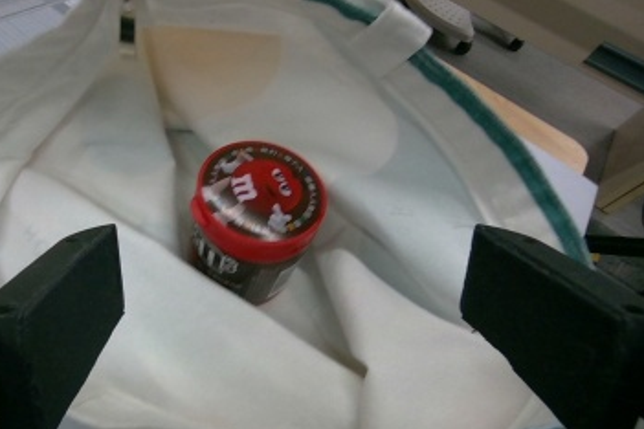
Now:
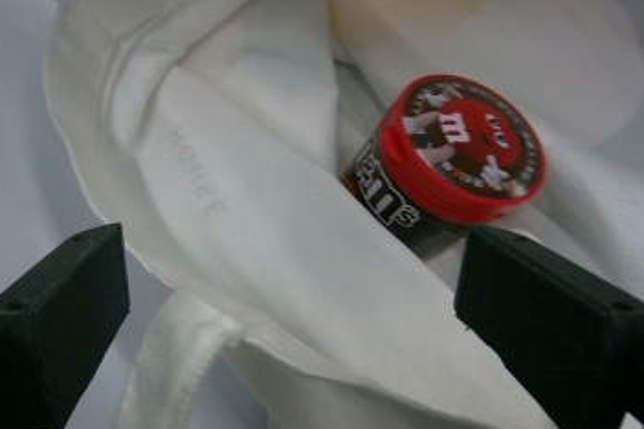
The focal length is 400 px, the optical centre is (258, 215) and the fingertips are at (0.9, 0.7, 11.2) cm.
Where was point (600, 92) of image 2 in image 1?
[373, 129]
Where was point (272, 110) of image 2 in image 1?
[116, 192]
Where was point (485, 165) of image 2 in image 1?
[271, 214]
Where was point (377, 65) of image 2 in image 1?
[207, 132]
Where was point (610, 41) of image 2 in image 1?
[366, 92]
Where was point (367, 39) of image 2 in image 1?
[196, 111]
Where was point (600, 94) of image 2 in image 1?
[374, 130]
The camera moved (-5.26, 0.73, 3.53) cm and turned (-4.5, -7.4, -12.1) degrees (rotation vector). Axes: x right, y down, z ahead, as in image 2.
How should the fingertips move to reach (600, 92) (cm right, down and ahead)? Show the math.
In image 1: (373, 129)
Lens distortion: small
Corrected for the turn = (373, 129) rotated by (4.5, 7.4, 12.1) degrees = (454, 124)
Parallax in x = 454 - 600 = -146 px
Pixels from centre = 454 - 258 = 196 px
Depth = (focal length * move right - pixels from centre * move ahead) / parallax = (400 * (-5.26) - 196 * 3.53) / (-146) = (-2104 - 691.88) / (-146) = -2795.88 / (-146) = 19.1 cm
Right of the camera ~ 16.5 cm
Down from the camera ~ -6.0 cm
From the fingertips = (right, down, depth) - fingertips = (16.5, -6.0, 19.1) - (0.9, 0.7, 11.2) = (15.6, -6.7, 7.9) cm
If I closed now, would that point be between the fingertips? no
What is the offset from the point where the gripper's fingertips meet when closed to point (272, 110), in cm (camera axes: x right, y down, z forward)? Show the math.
In image 1: (116, 192)
Lens distortion: small
Corrected for the turn = (116, 192) rotated by (4.5, 7.4, 12.1) degrees = (181, 139)
Parallax in x = 181 - 272 = -91 px
Pixels from centre = 181 - 258 = -77 px
Depth = (focal length * move right - pixels from centre * move ahead) / parallax = (400 * (-5.26) - (-77) * 3.53) / (-91) = (-2104 - (-271.81)) / (-91) = -1832.19 / (-91) = 20.1 cm
Right of the camera = (x - centre x) * depth / focal length = (272 - 258) * 20.1 / 400 = 0.7 cm
Down from the camera = (y - centre y) * depth / focal length = (110 - 215) * 20.1 / 400 = -5.3 cm
From the fingertips = (right, down, depth) - fingertips = (0.7, -5.3, 20.1) - (0.9, 0.7, 11.2) = (-0.2, -6.0, 8.9) cm
If I closed now, would that point be between the fingertips? no
